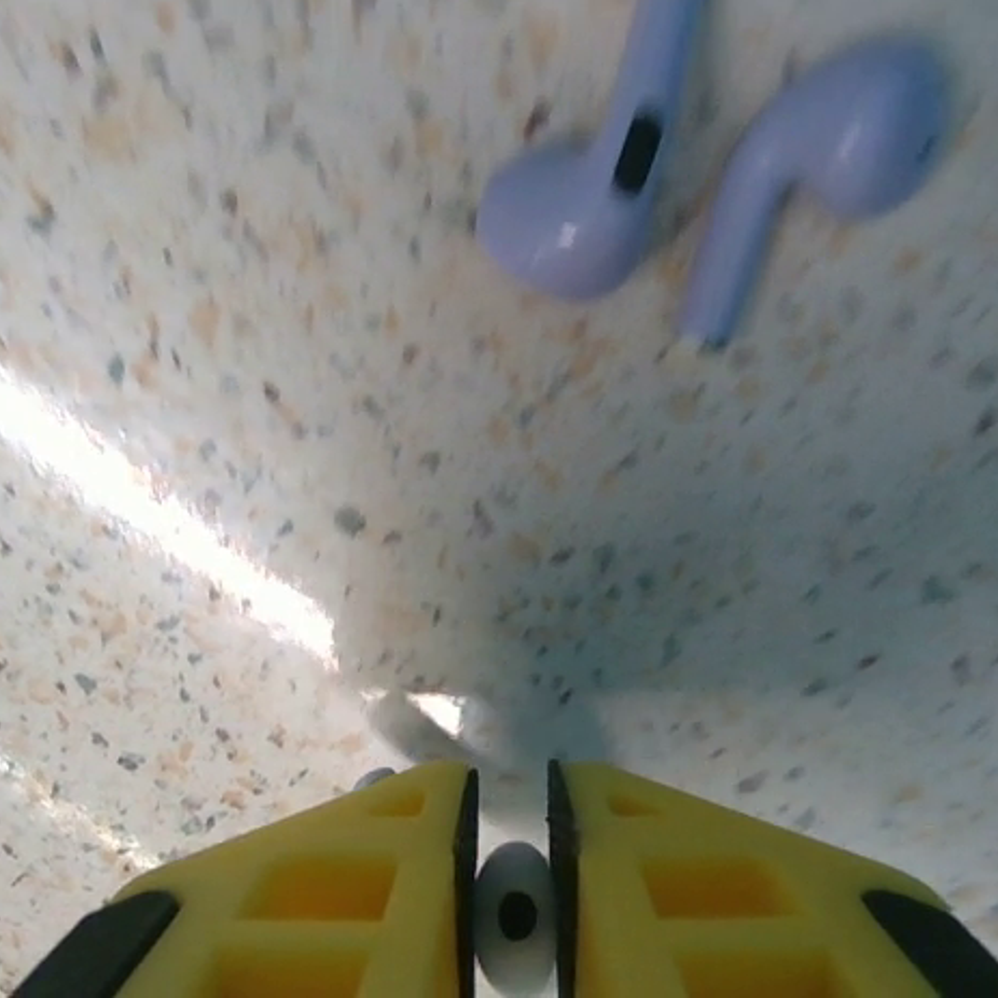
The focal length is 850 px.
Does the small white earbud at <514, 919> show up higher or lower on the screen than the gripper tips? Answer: Lower.
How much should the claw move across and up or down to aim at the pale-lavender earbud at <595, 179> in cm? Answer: 0.7 centimetres right and 6.4 centimetres up.
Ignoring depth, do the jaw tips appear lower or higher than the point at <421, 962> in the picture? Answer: Higher.
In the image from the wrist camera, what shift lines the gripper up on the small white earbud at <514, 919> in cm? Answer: 0.0 centimetres right and 0.6 centimetres down.
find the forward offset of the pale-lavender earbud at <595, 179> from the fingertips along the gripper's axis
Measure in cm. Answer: 1.1 centimetres.
